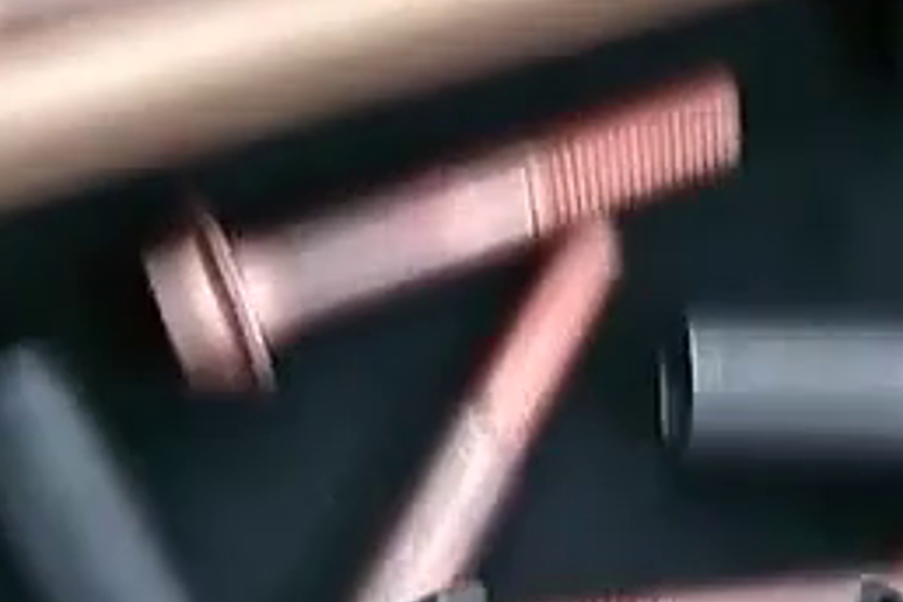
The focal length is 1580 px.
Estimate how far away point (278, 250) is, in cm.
18.8
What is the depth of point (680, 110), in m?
0.201
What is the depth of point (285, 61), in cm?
16.6
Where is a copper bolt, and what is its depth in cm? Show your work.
Location: (236, 299)
Edge pixels: (167, 318), (734, 160)
Span in pixels = √((734 − 167)² + (318 − 160)²) = 589 px
Actual span ≈ 7.4 cm
Distance = focal length × actual span ÷ span in pixels = 1580 × 7.4 ÷ 589 = 19.9 cm
